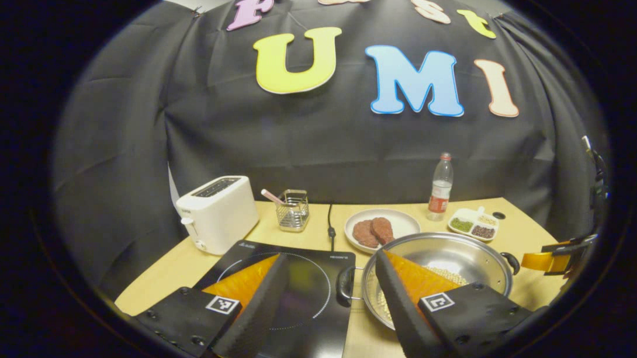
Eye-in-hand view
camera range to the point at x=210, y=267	0.361m
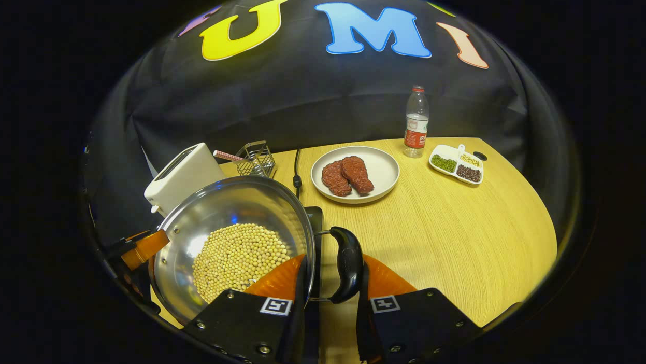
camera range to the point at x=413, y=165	0.394m
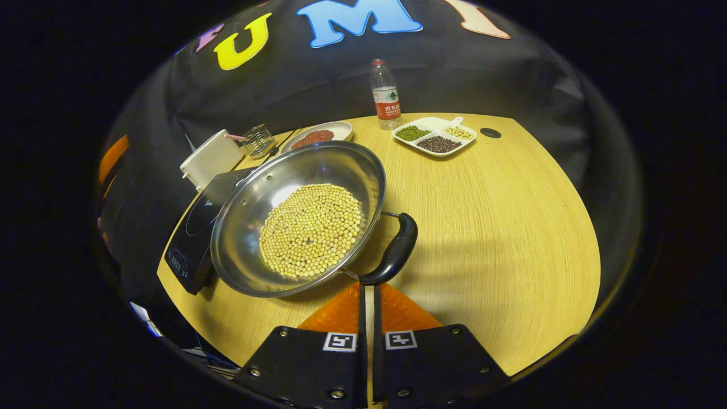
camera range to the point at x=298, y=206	0.283m
